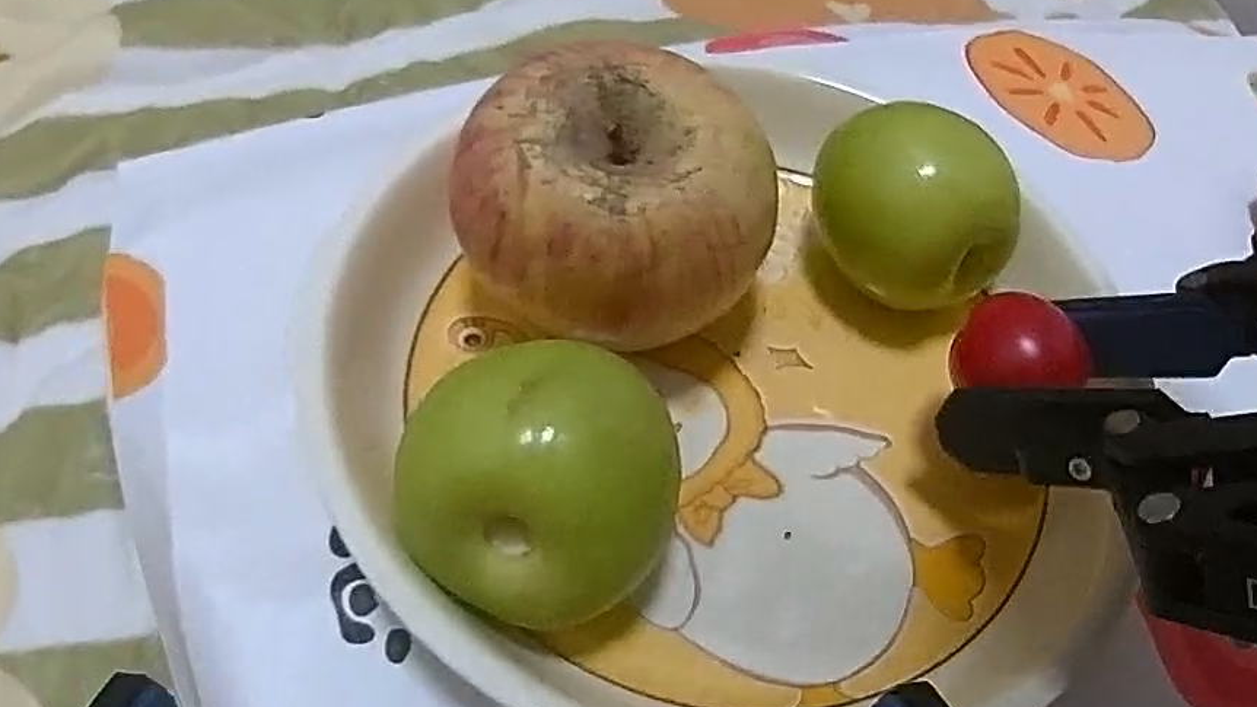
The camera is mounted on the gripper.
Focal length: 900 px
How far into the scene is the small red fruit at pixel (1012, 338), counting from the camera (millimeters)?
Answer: 165 millimeters
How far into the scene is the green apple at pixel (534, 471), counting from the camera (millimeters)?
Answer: 149 millimeters
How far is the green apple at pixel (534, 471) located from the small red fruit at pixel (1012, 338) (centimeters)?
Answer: 10.3 centimeters
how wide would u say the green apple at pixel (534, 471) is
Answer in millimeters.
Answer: 51 millimeters
